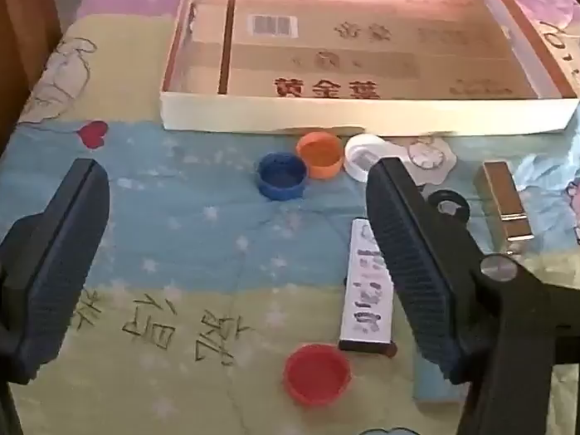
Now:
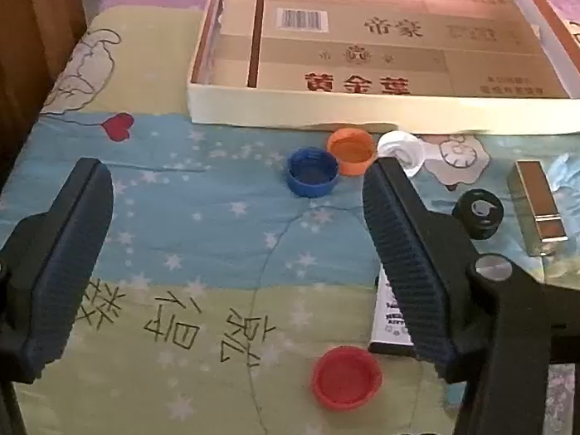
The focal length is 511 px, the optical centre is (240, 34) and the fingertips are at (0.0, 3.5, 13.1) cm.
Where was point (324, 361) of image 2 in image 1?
[295, 359]
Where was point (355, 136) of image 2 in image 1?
[324, 140]
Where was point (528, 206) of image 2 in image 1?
[495, 205]
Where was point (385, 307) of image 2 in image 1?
[354, 306]
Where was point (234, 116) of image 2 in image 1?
[206, 123]
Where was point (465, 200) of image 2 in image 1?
[432, 201]
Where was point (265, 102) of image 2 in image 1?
[236, 108]
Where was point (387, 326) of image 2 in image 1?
[355, 325]
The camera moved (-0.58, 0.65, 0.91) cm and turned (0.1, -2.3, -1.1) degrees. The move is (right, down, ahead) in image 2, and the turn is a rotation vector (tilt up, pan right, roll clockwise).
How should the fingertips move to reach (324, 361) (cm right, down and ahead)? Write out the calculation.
Match in image 1: (295, 359)
Lens distortion: too large to triangulate
Depth by eye: about 19.4 cm
Right of the camera: about 3.8 cm
Down from the camera: about 14.7 cm
Offset = (right, down, depth) - fingertips = (3.8, 14.7, 19.4) - (0.0, 3.5, 13.1) = (3.8, 11.2, 6.3) cm
Between the fingers? no
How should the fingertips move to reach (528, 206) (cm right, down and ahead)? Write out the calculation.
Match in image 1: (495, 205)
Lens distortion: too large to triangulate
Depth by eye: about 24.5 cm
Right of the camera: about 16.4 cm
Down from the camera: about 9.8 cm
Offset = (right, down, depth) - fingertips = (16.4, 9.8, 24.5) - (0.0, 3.5, 13.1) = (16.4, 6.3, 11.4) cm
Between the fingers? no
